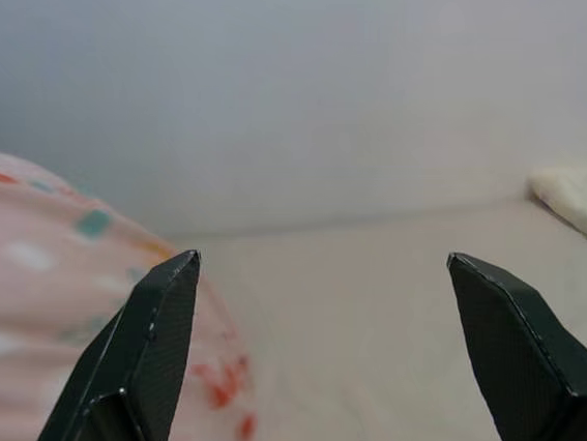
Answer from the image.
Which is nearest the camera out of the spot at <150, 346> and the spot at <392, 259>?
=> It's the spot at <150, 346>.
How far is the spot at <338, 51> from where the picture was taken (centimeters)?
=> Depth: 84.8 cm.
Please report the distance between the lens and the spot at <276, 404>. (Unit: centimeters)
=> Close to 56.8 cm.
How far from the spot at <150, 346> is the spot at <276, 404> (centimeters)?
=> About 54.0 cm.
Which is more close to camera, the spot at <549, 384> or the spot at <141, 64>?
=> That would be the spot at <549, 384>.
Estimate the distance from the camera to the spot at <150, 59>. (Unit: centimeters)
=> 82.7 cm from the camera.
